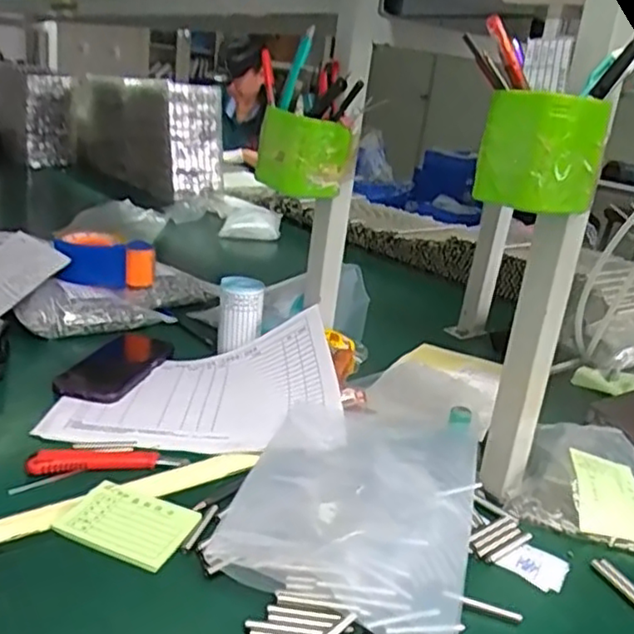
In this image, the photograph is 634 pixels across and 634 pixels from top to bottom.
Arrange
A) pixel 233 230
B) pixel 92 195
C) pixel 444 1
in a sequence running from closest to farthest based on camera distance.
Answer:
pixel 444 1 → pixel 233 230 → pixel 92 195

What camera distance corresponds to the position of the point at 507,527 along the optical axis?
59.1 cm

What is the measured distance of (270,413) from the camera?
71.4 centimetres

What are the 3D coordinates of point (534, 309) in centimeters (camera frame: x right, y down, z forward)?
(18.9, -0.7, 58.0)

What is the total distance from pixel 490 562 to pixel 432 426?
0.183m

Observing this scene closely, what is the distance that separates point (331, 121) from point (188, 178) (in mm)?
1262

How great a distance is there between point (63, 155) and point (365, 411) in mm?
1860

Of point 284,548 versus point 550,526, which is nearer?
point 284,548

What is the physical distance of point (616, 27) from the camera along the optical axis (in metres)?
0.488

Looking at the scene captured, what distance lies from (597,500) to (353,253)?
104.9 centimetres

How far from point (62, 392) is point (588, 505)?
1.802 ft

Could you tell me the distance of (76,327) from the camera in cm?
89.7

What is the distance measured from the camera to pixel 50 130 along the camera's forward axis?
2.261m

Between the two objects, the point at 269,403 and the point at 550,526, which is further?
the point at 269,403

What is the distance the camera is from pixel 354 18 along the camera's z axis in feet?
2.380

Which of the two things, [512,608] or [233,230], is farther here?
[233,230]

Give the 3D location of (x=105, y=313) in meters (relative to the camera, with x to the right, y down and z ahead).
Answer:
(-0.292, -0.005, 0.921)

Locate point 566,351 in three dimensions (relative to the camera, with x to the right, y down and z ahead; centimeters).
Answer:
(37.5, 5.2, 100.5)

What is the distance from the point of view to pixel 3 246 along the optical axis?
3.485ft

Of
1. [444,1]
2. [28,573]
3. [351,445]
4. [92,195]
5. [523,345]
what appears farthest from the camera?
[92,195]

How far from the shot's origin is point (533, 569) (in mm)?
549

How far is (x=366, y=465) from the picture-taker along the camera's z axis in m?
0.637

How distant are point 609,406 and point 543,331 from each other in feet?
0.948
